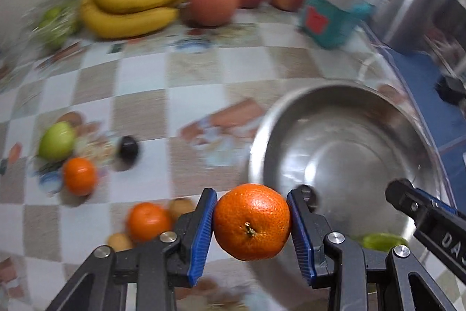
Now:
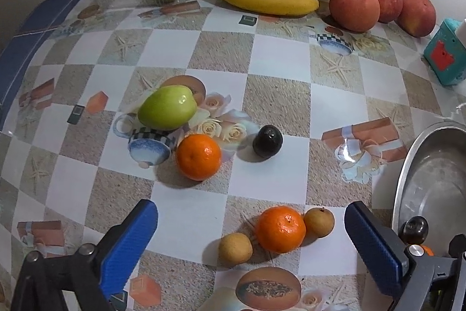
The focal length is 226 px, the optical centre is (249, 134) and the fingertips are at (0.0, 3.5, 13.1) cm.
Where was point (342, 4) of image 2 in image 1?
[195, 6]
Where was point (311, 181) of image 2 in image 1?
[172, 176]
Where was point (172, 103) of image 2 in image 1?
[55, 138]
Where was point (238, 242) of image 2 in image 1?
[114, 240]
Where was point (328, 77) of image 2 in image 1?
[184, 77]
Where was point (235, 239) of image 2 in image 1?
[112, 238]
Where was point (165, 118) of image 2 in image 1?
[54, 151]
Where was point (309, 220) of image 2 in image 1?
[172, 210]
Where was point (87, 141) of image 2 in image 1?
[13, 186]
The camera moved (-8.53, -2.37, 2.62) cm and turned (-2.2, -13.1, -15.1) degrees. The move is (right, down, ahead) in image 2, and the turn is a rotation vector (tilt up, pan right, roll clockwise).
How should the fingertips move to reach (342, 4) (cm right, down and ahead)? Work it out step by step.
Same point in image 1: (195, 6)
Lens distortion: too large to triangulate
Estimated depth ≈ 24.6 cm
Right of the camera ≈ 12.4 cm
Down from the camera ≈ -17.2 cm
From the fingertips = (right, down, depth) − fingertips = (12.4, -17.2, 24.6) − (0.0, 3.5, 13.1) = (12.4, -20.7, 11.5) cm
Between the fingers? no
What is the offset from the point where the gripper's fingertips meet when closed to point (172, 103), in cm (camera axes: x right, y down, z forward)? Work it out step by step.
Same point in image 1: (55, 138)
Lens distortion: too large to triangulate
Estimated depth ≈ 18.3 cm
Right of the camera ≈ -6.5 cm
Down from the camera ≈ -2.7 cm
From the fingertips = (right, down, depth) − fingertips = (-6.5, -2.7, 18.3) − (0.0, 3.5, 13.1) = (-6.5, -6.2, 5.2) cm
Between the fingers? no
